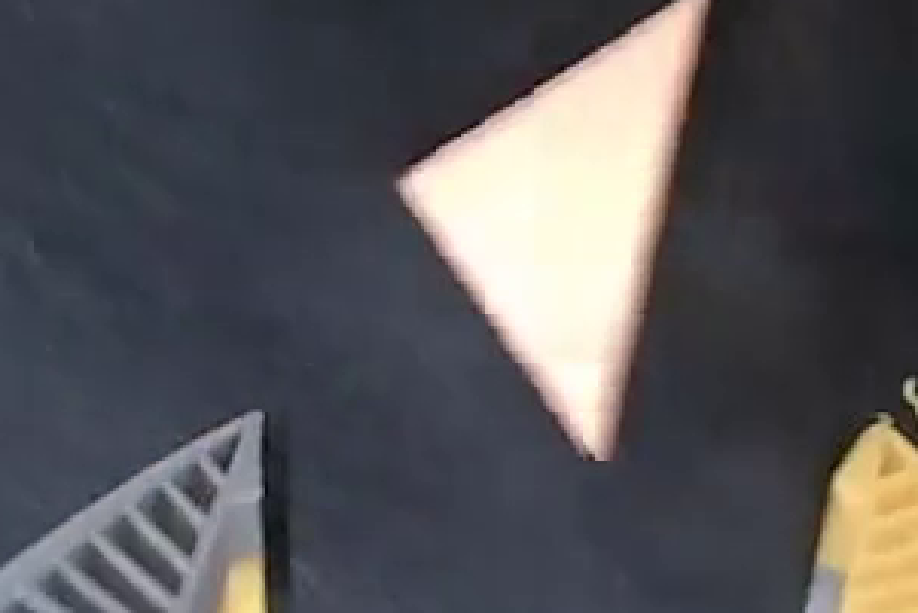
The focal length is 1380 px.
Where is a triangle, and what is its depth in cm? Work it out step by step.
Pixel: (556, 221)
Edge pixels: (409, 169), (660, 224)
Size in the image = √((660 − 409)² + (224 − 169)²) = 257 px
True size ≈ 2.6 cm
Depth = focal length × true size ÷ size in the image = 1380 × 2.6 ÷ 257 = 14.0 cm
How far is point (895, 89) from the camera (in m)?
0.13
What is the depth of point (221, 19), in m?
0.14
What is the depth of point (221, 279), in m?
0.15
